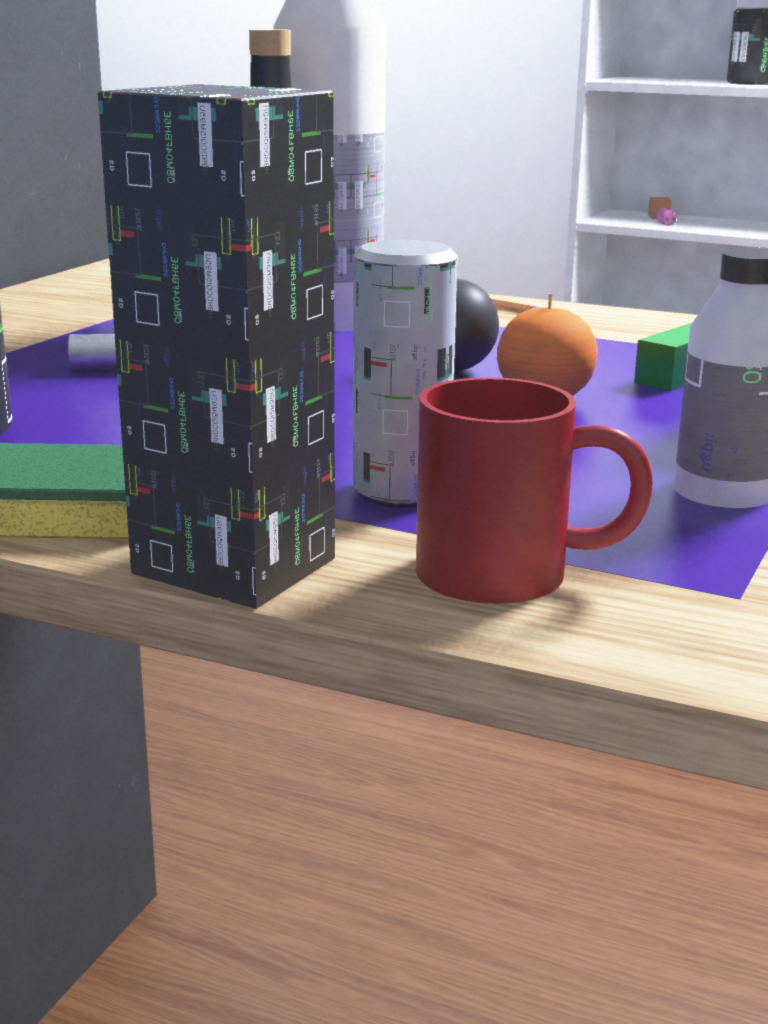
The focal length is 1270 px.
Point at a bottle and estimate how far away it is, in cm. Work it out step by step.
Position in the image: (727, 390)
Endpoints: (721, 270), (721, 506)
Size in the image = 506 - 270 = 236 px
True size ≈ 12.5 cm
Depth = focal length · true size / size in the image = 1270 · 12.5 / 236 = 67.3 cm
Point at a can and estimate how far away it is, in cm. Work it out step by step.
Position in the image: (398, 358)
Endpoints: (404, 240), (404, 507)
Size in the image = 507 - 240 = 267 px
True size ≈ 13.8 cm
Depth = focal length · true size / size in the image = 1270 · 13.8 / 267 = 65.6 cm
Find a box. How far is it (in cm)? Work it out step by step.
Position in the image: (224, 331)
Endpoints: (115, 346), (333, 346)
Size in the image = 333 - 115 = 218 px
True size ≈ 9.6 cm
Depth = focal length · true size / size in the image = 1270 · 9.6 / 218 = 55.9 cm
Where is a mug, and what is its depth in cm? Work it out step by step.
Position in the image: (508, 488)
Endpoints: (417, 488), (651, 494)
Size in the image = √((651 - 417)² + (494 - 488)²) = 234 px
True size ≈ 10.5 cm
Depth = focal length · true size / size in the image = 1270 · 10.5 / 234 = 57.0 cm
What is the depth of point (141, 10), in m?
3.258
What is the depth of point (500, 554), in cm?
55.9
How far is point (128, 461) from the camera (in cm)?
57.1
